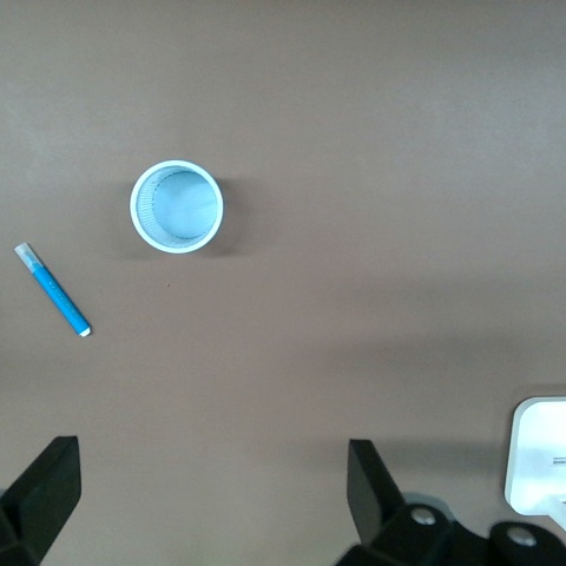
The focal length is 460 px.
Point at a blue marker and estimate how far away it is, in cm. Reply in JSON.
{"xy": [43, 276], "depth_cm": 54.8}
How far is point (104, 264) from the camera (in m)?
0.554
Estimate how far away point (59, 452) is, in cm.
13.5
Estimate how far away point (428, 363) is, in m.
0.582
